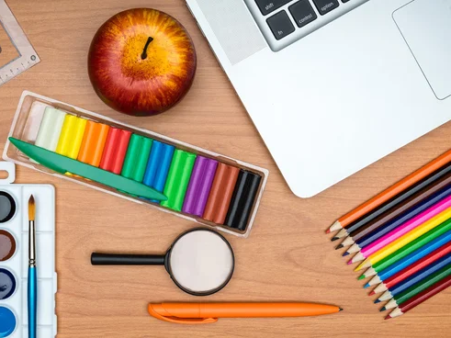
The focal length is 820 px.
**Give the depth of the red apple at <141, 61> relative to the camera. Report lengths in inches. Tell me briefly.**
Depth: 21.5in.

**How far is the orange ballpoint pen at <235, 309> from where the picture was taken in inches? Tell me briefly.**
About 23.9in.

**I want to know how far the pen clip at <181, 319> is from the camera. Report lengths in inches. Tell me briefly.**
It's about 24.0in away.

